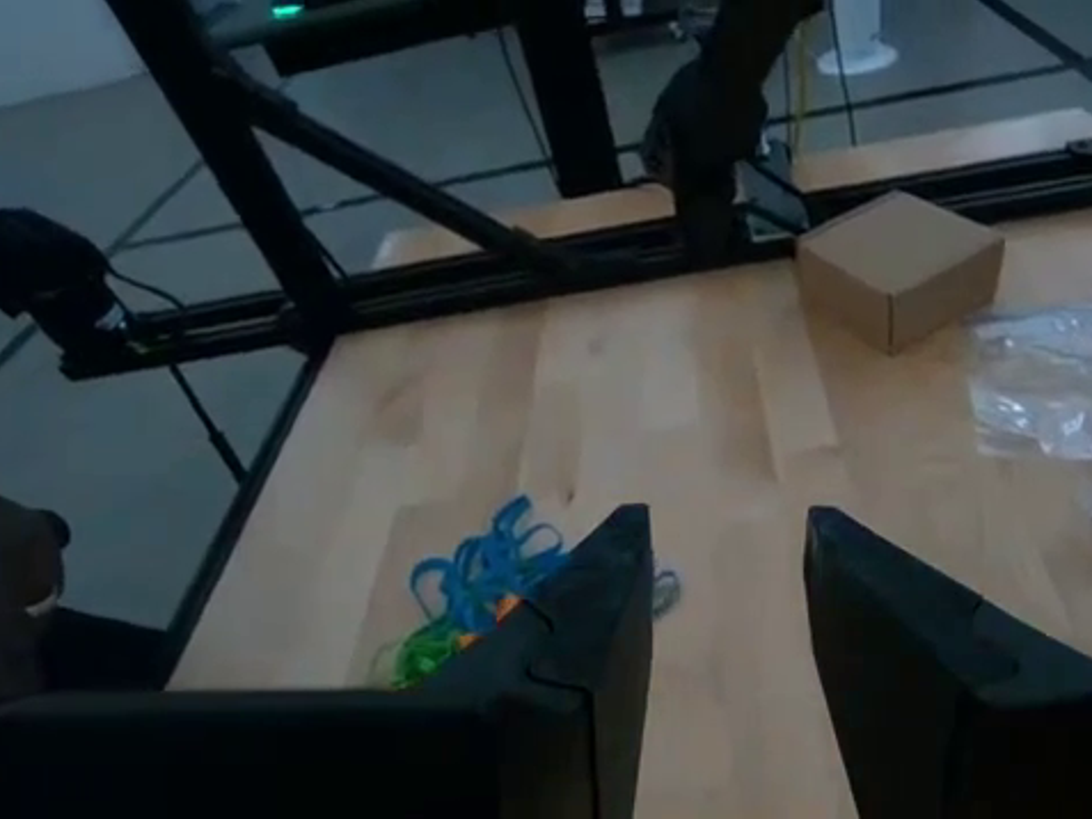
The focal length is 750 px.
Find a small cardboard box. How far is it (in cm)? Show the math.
Pixel: (900, 259)
Edge pixels: (815, 311), (983, 227)
Size in pixels = √((983 - 815)² + (311 - 227)²) = 188 px
Actual size ≈ 13.0 cm
Distance = focal length · actual size / size in pixels = 750 · 13.0 / 188 = 51.9 cm
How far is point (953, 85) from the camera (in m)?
2.58
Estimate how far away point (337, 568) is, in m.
0.48
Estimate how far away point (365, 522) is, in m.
0.50
